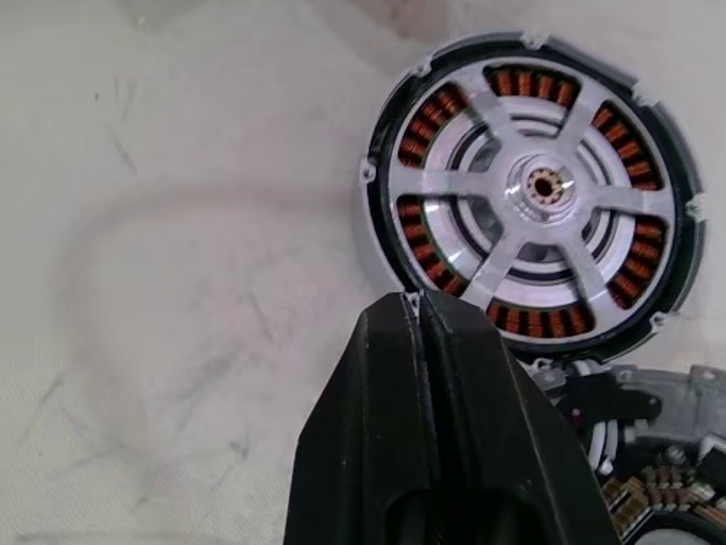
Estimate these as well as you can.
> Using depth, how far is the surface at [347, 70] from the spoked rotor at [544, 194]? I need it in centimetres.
7.2
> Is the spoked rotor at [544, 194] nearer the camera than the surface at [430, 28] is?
yes
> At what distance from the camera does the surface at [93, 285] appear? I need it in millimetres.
156
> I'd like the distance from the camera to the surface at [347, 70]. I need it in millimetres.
179
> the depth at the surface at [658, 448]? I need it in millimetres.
123
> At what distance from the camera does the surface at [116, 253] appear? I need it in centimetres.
15.9
